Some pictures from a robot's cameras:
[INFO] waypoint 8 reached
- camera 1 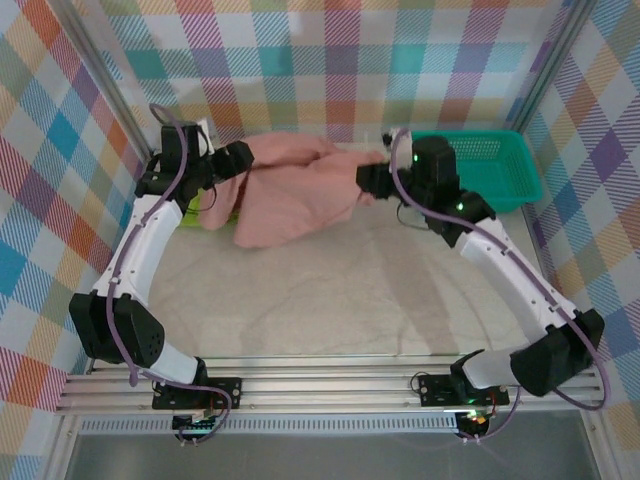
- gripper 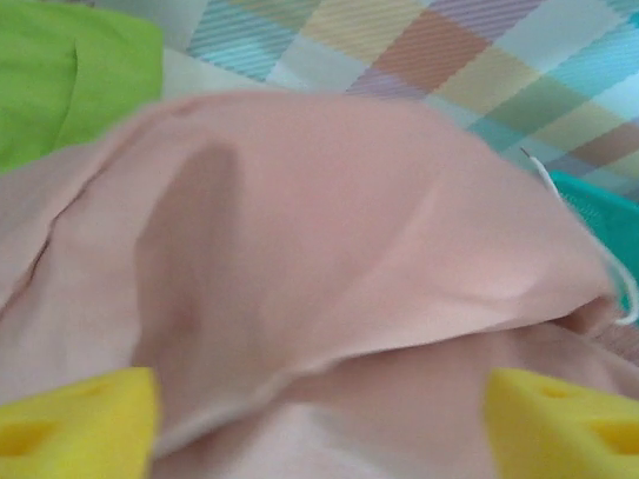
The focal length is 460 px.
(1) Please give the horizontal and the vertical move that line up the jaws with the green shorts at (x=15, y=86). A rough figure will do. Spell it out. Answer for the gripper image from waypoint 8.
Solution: Left by twenty-one centimetres / up by two centimetres.
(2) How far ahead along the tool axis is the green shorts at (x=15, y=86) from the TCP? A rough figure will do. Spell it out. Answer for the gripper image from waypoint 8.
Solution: Twenty-five centimetres.
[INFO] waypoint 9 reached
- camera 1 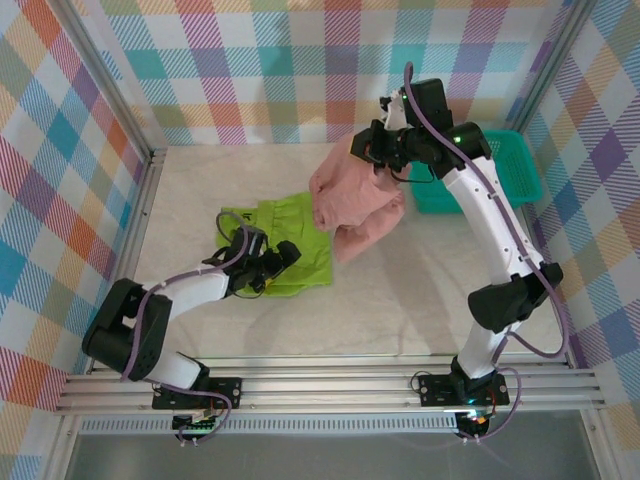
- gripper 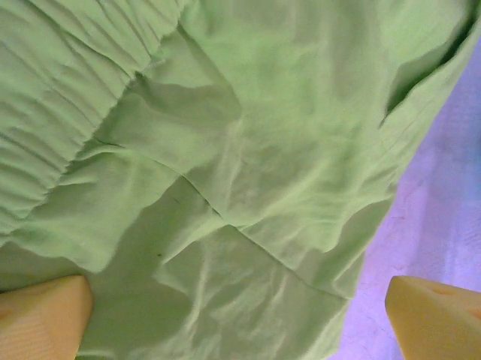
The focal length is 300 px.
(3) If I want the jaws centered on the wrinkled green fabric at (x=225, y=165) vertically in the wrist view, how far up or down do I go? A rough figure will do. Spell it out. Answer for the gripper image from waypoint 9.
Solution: Up by three centimetres.
